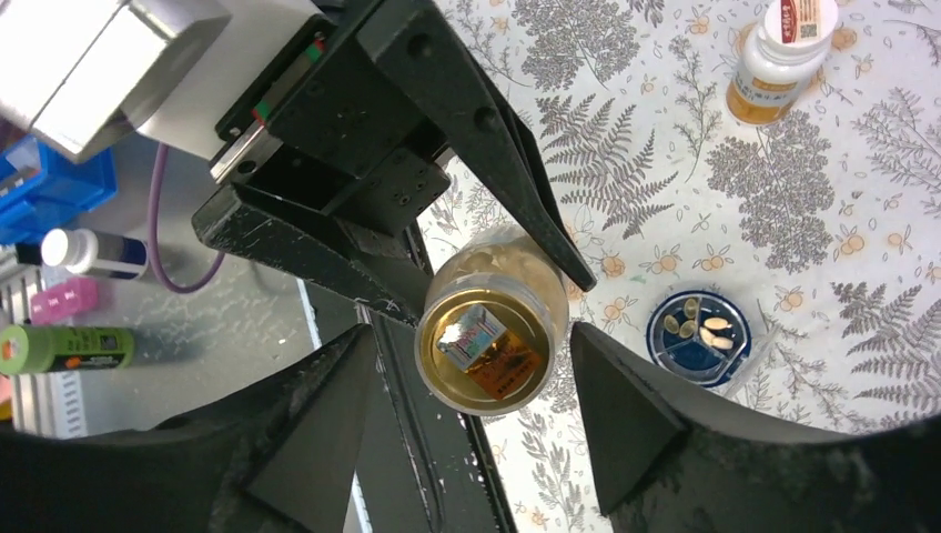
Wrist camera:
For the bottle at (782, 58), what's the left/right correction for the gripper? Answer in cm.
Right 19.6 cm
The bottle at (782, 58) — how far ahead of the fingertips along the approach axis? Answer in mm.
216 mm
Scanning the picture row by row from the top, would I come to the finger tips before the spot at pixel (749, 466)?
Yes
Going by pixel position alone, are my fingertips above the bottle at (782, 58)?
No
